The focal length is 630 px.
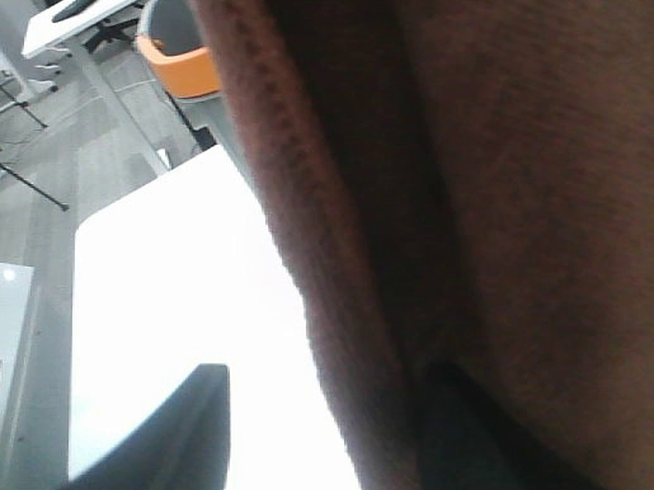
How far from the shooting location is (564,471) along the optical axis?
8.2 centimetres

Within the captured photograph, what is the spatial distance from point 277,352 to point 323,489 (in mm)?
71

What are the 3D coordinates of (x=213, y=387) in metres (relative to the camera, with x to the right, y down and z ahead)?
(-0.018, 0.023, 0.103)

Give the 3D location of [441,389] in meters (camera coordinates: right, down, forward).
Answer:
(0.019, 0.024, 0.105)

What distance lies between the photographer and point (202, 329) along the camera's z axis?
0.331 metres

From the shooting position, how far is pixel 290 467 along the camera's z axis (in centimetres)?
26.1

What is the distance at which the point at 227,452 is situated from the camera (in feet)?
0.381

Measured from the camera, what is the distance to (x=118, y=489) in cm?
7.5

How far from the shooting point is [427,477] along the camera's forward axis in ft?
0.361

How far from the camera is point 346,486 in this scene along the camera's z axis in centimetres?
24.7

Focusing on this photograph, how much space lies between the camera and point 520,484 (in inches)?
3.06

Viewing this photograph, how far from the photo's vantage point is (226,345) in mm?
316

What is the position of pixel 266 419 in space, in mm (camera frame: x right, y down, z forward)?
(-27, 77, 280)
